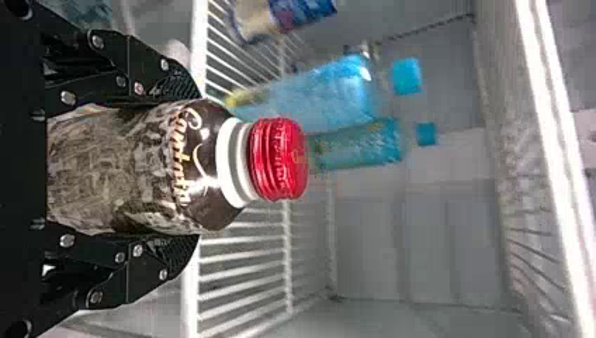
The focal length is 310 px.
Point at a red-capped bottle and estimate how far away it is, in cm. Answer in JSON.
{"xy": [162, 169], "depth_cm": 11.5}
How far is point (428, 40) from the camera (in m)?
0.544
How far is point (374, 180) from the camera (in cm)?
55.6
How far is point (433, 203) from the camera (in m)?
0.509
